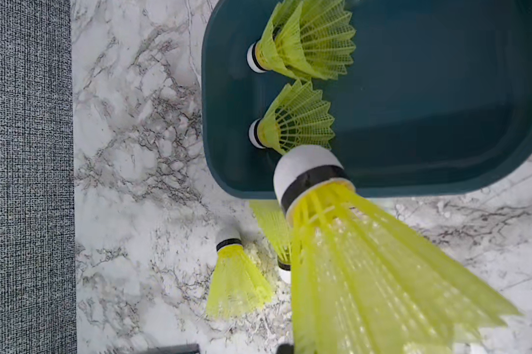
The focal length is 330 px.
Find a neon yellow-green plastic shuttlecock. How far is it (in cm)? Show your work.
Pixel: (310, 47)
Endpoints: (267, 24), (352, 39)
Size in pixels = sqrt((352 - 267)^2 + (39 - 24)^2) = 86 px
True size: about 7.1 cm
Distance = focal length * true size / size in pixels = 330 * 7.1 / 86 = 27.2 cm
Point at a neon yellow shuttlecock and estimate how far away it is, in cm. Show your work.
Pixel: (241, 290)
Endpoints: (213, 271), (266, 279)
Size in pixels = sqrt((266 - 213)^2 + (279 - 271)^2) = 54 px
True size: about 5.0 cm
Distance = focal length * true size / size in pixels = 330 * 5.0 / 54 = 30.6 cm
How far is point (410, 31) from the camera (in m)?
0.250
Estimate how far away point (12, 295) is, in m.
0.584
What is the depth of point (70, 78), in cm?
68.1
